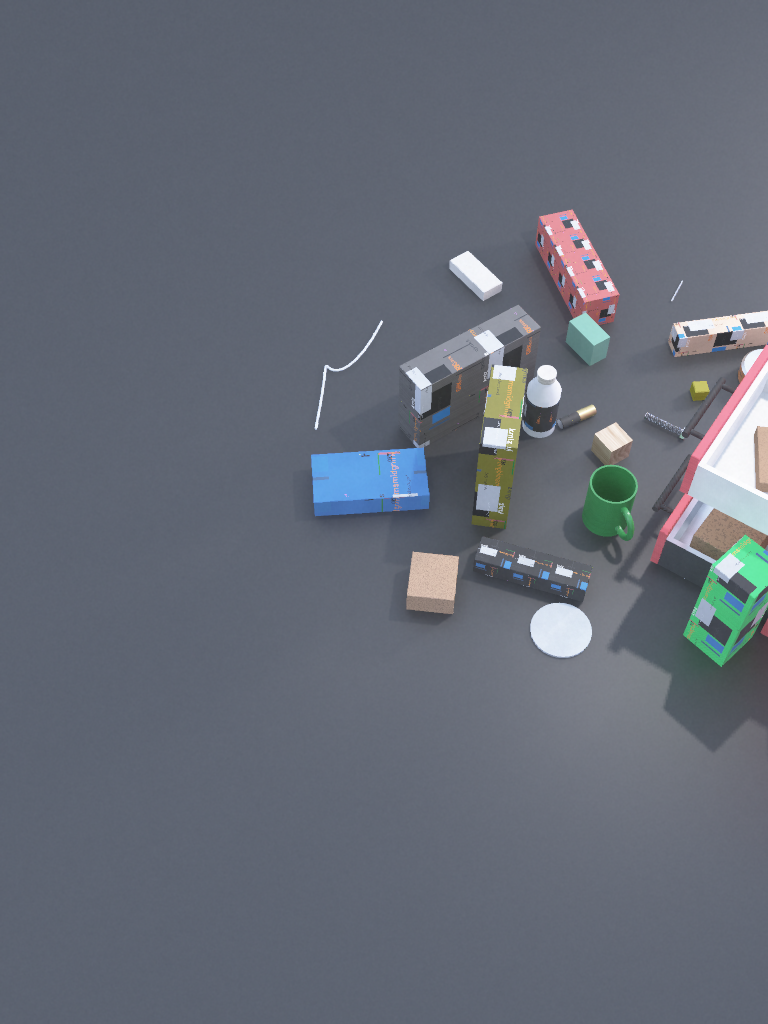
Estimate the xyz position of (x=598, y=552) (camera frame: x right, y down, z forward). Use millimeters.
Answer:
(329, 62, 1904)

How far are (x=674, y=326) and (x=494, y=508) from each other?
0.496m

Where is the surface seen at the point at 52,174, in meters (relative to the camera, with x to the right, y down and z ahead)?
(-0.637, -0.648, 2.387)

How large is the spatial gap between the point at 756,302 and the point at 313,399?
31.75 inches

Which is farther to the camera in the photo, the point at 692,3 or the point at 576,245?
the point at 692,3

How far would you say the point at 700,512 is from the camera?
6.335 ft

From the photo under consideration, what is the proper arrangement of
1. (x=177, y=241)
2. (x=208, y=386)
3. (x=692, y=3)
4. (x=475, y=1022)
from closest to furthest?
(x=475, y=1022)
(x=208, y=386)
(x=177, y=241)
(x=692, y=3)

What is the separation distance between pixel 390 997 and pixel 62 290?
4.385 feet

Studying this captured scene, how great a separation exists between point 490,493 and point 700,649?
1.250 feet

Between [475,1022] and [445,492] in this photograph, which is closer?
[475,1022]

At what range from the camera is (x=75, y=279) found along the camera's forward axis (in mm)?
2230

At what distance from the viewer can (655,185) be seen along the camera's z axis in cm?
236.7

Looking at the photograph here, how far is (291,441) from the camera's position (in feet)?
6.644

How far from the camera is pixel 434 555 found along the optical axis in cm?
185.2

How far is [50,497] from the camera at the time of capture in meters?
1.964

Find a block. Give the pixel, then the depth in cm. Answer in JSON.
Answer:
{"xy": [699, 390], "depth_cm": 205.3}

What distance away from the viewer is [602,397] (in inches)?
81.72

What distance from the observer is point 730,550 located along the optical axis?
167.3 centimetres

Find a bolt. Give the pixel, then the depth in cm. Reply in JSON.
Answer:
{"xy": [665, 425], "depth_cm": 202.7}
